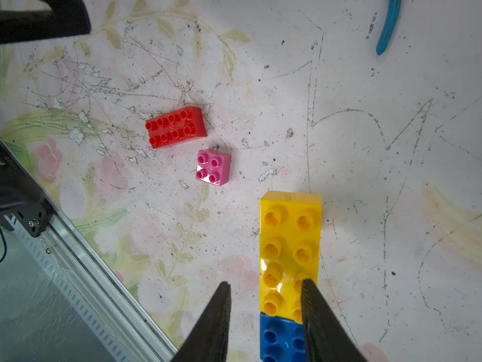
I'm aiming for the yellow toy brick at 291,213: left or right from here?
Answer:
right
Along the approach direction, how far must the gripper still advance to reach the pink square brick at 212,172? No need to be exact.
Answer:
5 inches
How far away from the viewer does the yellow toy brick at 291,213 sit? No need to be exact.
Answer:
4 inches
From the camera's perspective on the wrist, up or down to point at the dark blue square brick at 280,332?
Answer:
down
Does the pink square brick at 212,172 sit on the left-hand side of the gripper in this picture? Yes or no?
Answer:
yes
